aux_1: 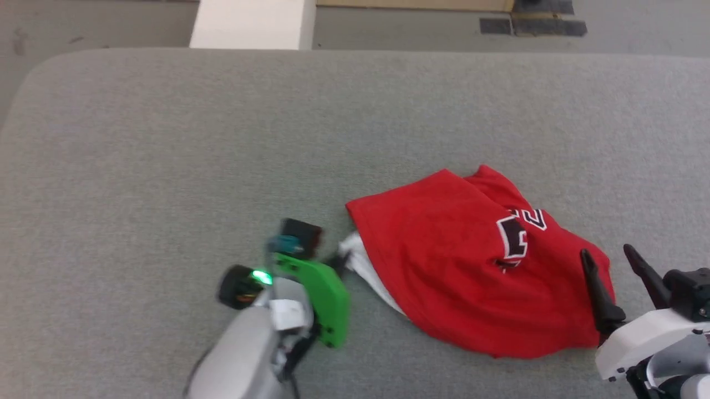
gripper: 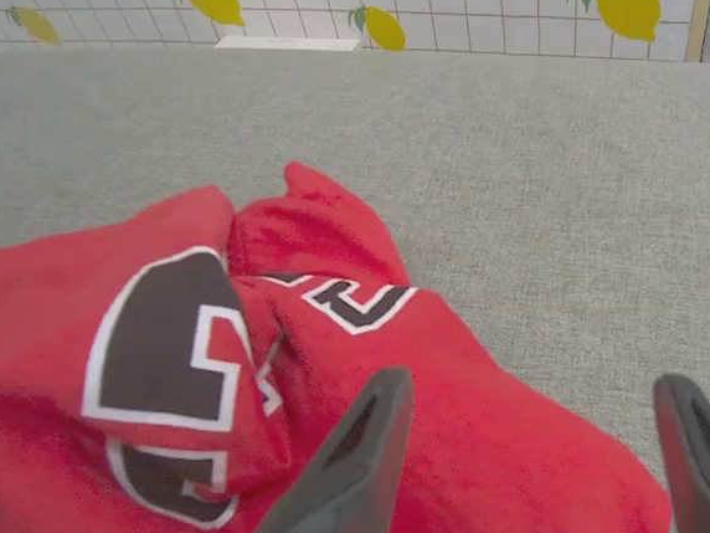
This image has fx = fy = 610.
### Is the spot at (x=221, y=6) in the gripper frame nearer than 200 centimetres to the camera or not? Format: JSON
{"value": true}

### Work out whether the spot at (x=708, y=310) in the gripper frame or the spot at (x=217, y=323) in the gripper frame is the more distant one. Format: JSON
{"value": "spot at (x=708, y=310) in the gripper frame"}

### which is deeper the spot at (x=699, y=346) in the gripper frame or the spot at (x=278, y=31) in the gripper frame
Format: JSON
{"value": "spot at (x=278, y=31) in the gripper frame"}

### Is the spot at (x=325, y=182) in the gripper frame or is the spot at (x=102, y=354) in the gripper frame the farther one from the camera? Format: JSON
{"value": "spot at (x=325, y=182) in the gripper frame"}

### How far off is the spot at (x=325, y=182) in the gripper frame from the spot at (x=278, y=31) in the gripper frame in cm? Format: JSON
{"value_cm": 81.3}

